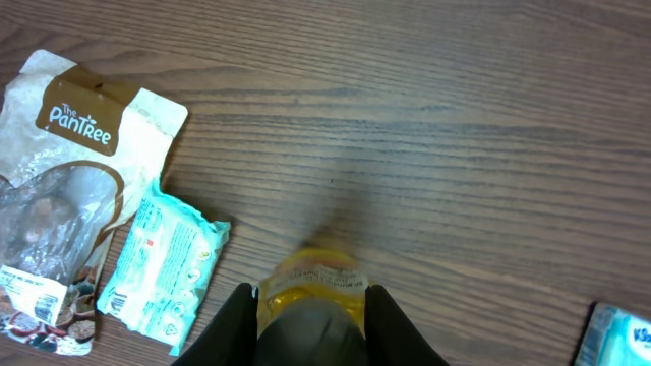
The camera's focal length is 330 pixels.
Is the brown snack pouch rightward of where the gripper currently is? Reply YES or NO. NO.
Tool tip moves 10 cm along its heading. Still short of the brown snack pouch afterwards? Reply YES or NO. YES.
